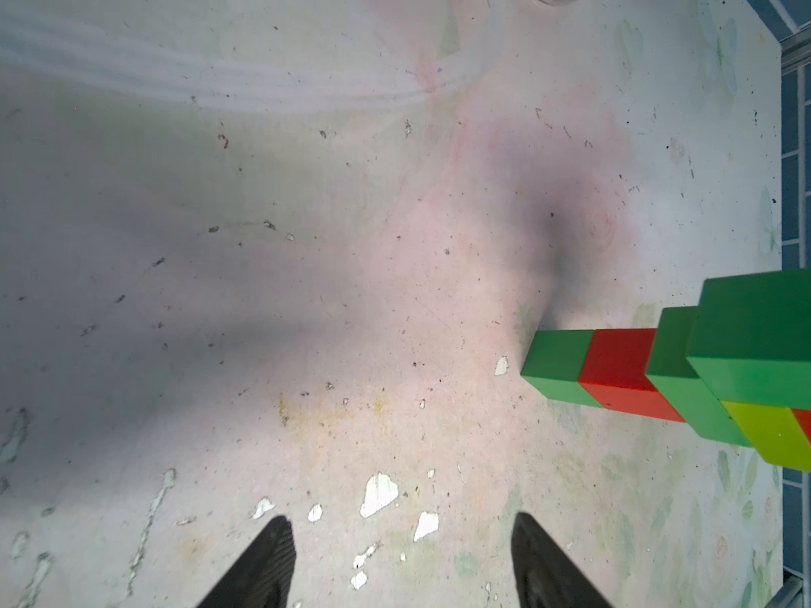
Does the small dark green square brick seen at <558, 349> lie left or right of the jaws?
right

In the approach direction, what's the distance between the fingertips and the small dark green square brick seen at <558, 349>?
0.112 metres

